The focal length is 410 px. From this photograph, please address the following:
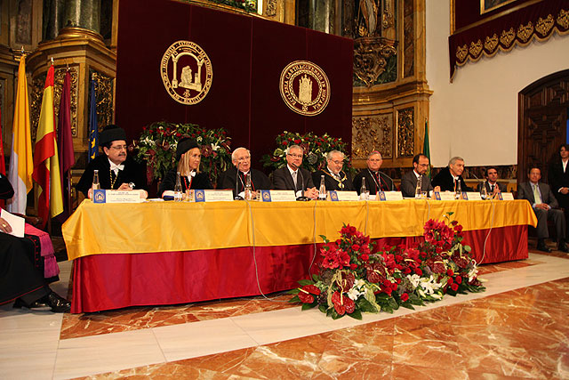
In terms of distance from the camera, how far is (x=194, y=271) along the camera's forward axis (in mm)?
2996

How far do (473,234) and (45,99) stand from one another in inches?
193

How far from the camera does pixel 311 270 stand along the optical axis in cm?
343

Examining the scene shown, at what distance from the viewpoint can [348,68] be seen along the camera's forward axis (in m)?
6.95

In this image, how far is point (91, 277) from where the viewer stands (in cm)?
269

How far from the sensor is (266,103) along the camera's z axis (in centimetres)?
615

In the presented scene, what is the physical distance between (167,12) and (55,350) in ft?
14.7

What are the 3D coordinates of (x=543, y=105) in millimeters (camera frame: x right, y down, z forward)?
(4362, -1422, 6938)

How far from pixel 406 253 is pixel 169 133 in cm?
310

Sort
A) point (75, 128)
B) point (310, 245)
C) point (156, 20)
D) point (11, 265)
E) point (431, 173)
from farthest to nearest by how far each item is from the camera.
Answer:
point (431, 173) > point (75, 128) > point (156, 20) > point (310, 245) > point (11, 265)

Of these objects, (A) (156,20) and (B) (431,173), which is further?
(B) (431,173)

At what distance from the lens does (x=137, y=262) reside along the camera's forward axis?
2.82 meters

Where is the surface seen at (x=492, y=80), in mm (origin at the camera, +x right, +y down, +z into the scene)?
(3882, -2045, 7707)

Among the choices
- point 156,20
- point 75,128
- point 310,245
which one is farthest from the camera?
point 75,128

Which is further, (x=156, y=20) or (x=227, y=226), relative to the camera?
(x=156, y=20)

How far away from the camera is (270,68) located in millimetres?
6195

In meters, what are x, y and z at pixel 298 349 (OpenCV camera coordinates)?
(0.07, 0.85, 2.21)

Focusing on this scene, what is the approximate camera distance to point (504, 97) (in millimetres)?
7512

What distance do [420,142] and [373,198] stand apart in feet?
17.8

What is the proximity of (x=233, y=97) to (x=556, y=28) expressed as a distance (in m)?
5.29

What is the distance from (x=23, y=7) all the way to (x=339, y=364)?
8438 mm

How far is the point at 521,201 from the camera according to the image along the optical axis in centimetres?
508
